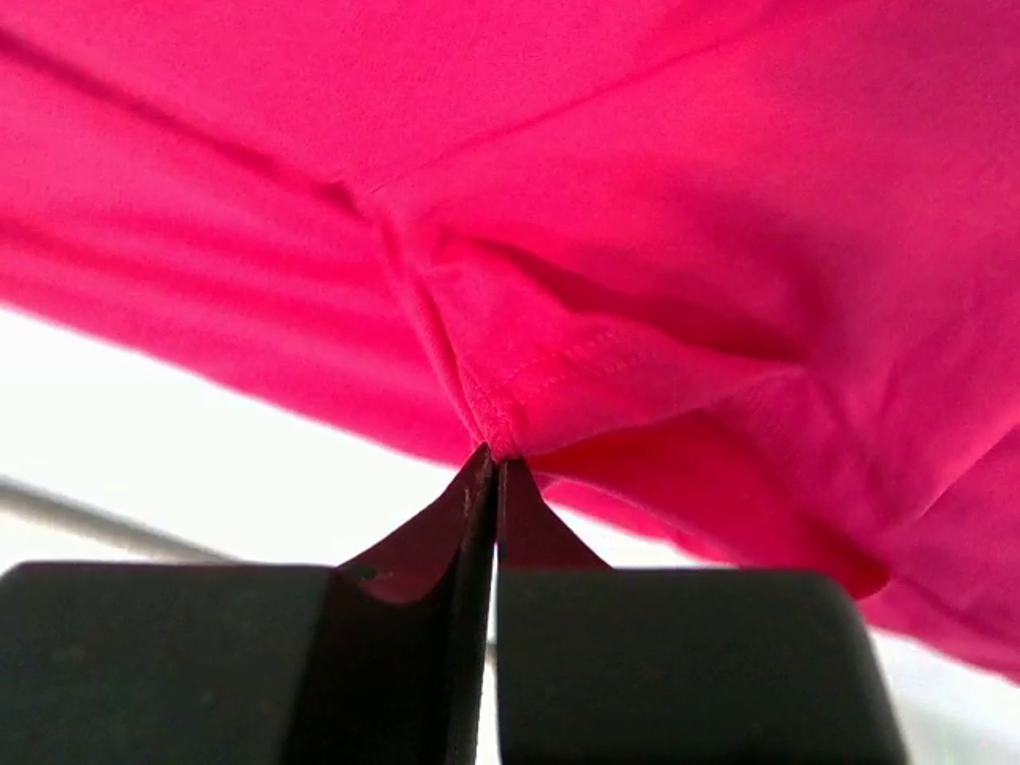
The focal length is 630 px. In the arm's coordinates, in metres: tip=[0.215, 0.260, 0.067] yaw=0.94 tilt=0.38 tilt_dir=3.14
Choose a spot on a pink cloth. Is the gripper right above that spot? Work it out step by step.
Pink cloth: pixel (689, 251)
Where the gripper would land: (526, 394)
Error right in the picture ≈ 0.037 m
Error up in the picture ≈ 0.034 m
Picture right, in the arm's axes = (cos(yaw), sin(yaw)) = (cos(0.94), sin(0.94)) = (0.590, 0.808)
Picture up, in the arm's axes = (-sin(yaw), cos(yaw)) = (-0.808, 0.590)
Move = error right × picture right + error up × picture up = 0.037 × (0.590, 0.808) + 0.034 × (-0.808, 0.590) = (-0.006, 0.050) m
Goal = tip + move = (0.215, 0.260) + (-0.006, 0.050) = (0.209, 0.310) m
Distance to move = √((-0.006)² + 0.050²) = 0.050 m
Lined up (within 0.02 m)? 0.050 ≥ 0.02, so no
